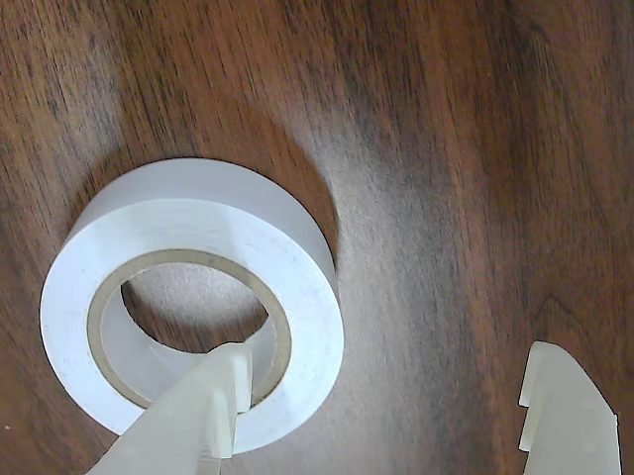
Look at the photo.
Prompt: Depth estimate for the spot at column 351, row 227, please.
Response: Approx. 0.121 m.

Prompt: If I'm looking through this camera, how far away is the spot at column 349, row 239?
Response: Approx. 0.122 m.

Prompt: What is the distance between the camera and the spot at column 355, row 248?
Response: Approx. 0.124 m.

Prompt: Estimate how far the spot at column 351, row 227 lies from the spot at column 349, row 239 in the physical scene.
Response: Approx. 0.007 m.

